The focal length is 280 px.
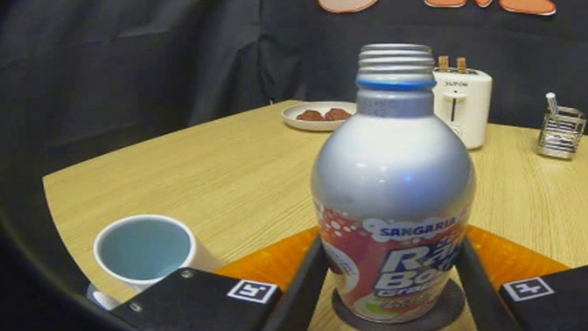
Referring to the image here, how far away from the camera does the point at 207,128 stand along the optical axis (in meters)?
0.746

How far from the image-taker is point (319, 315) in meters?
0.195

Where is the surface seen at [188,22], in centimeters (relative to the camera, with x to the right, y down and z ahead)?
(-46.7, -59.2, 91.7)

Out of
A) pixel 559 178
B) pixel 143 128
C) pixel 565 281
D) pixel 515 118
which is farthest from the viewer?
pixel 143 128

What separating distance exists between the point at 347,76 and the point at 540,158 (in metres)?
0.677

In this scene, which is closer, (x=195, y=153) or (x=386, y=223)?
(x=386, y=223)

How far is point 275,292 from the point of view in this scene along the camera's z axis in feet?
0.298

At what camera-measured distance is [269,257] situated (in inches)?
4.99

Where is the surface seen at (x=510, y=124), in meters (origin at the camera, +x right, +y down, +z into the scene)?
(0.572, -0.110, 0.585)

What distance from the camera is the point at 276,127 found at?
0.727 metres

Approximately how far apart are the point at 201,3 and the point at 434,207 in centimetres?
118.4

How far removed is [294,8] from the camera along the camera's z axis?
945 millimetres

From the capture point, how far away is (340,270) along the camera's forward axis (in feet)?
0.417

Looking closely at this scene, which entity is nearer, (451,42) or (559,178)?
(559,178)

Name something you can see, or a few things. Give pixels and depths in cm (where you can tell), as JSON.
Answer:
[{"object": "orange mat", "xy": [516, 260], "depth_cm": 8.5}, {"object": "wire holder", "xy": [562, 131]}]

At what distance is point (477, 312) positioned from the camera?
79mm

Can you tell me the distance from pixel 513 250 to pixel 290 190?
32.8cm

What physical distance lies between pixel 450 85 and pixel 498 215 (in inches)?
12.40
